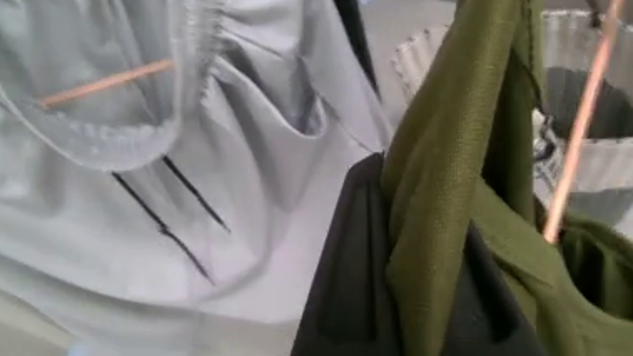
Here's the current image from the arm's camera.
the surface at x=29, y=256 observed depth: 53.2cm
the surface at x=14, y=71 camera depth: 42.1cm
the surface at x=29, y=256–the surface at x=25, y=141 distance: 14.3cm
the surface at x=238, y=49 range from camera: 39.6cm
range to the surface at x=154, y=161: 45.5cm
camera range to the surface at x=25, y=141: 44.5cm
